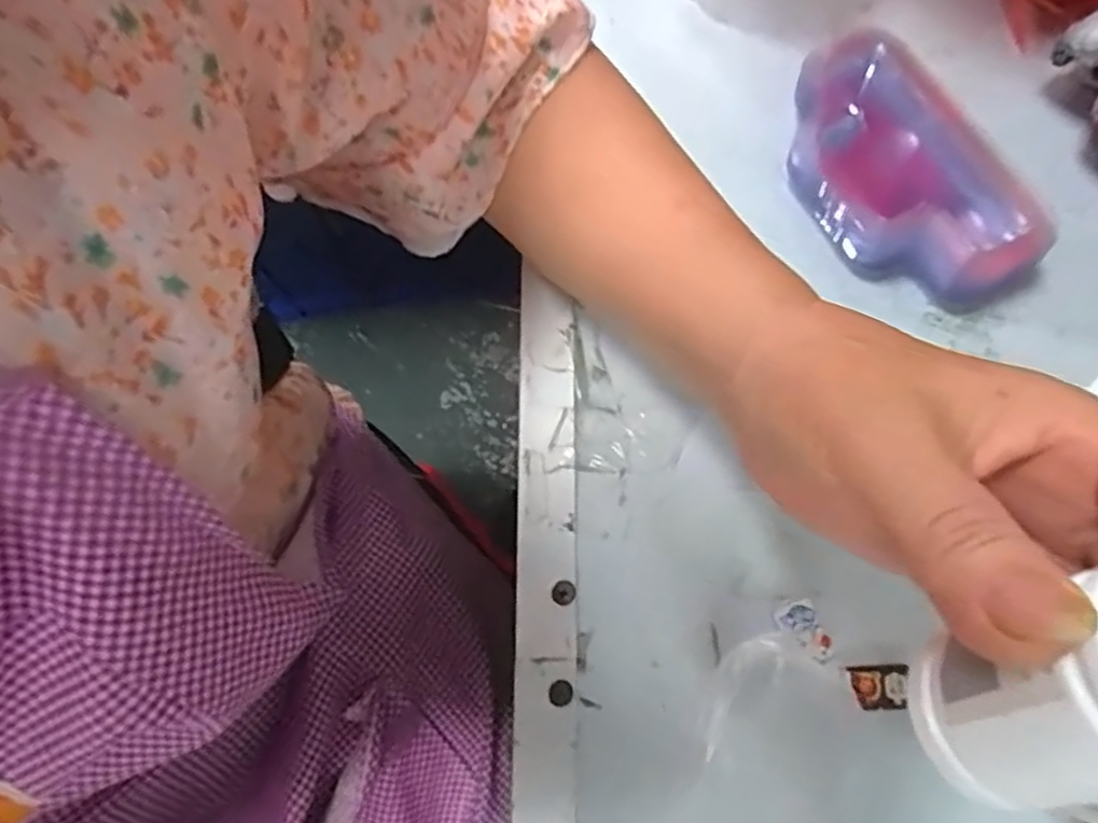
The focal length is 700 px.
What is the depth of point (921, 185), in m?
0.308
